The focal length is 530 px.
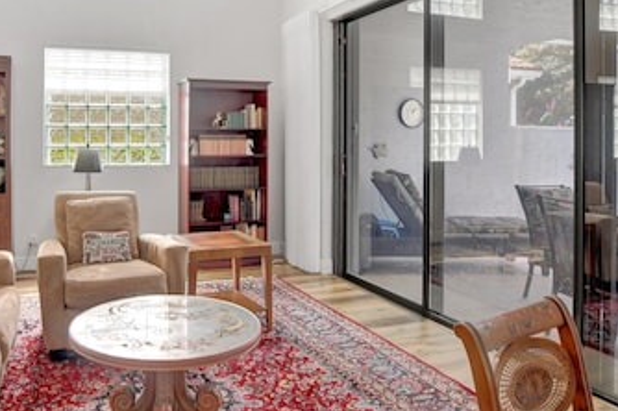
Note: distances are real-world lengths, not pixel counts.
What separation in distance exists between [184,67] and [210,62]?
29cm

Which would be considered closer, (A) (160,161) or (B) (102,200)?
(B) (102,200)

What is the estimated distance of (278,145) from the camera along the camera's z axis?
18.9ft

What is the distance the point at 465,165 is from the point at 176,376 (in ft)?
7.80

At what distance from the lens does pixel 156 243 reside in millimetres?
3486

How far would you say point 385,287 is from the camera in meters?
4.61

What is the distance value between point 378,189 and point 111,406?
2953 mm

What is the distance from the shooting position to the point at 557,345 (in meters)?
1.42

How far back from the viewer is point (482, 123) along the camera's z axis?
3.61 metres

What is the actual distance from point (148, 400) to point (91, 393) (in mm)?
487

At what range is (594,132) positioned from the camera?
290cm

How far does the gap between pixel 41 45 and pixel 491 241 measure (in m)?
4.15

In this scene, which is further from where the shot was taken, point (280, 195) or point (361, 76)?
point (280, 195)

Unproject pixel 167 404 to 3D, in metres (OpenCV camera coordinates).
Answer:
(-0.60, 0.82, 2.24)

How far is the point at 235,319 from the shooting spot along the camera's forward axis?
248 cm

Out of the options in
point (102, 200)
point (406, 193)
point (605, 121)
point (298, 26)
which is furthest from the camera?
point (298, 26)

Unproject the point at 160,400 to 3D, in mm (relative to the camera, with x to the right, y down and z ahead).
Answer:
(-635, 804, 2234)

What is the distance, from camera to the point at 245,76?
5521 millimetres

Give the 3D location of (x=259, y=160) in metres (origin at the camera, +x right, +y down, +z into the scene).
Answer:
(-0.55, -0.49, 5.59)

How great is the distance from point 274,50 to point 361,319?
3.07 meters

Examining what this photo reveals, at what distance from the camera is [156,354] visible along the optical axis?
2.05m

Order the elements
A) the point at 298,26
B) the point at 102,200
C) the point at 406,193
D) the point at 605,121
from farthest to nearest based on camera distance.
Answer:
1. the point at 298,26
2. the point at 406,193
3. the point at 102,200
4. the point at 605,121

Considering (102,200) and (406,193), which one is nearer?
(102,200)
